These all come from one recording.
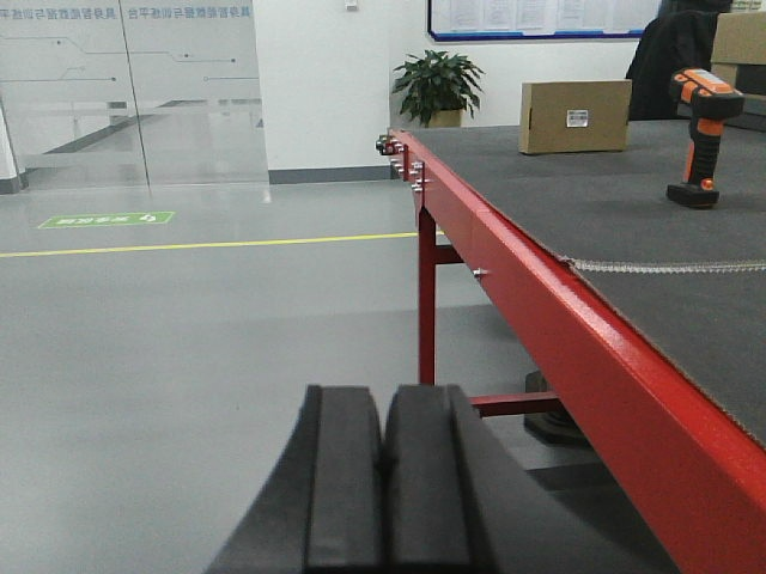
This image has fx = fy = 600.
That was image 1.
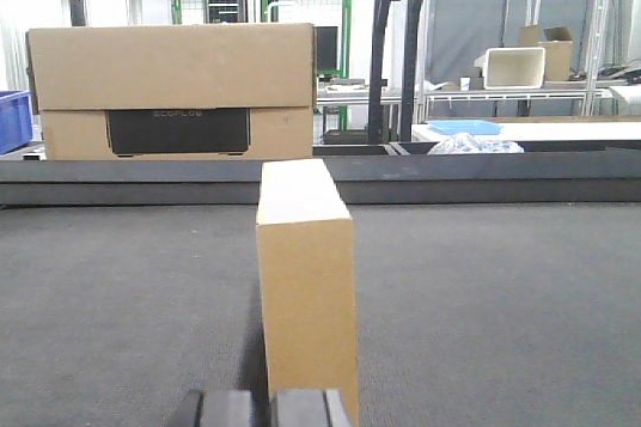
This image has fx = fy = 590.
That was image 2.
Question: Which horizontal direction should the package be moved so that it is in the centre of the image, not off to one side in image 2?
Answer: Right

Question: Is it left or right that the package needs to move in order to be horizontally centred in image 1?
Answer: Left

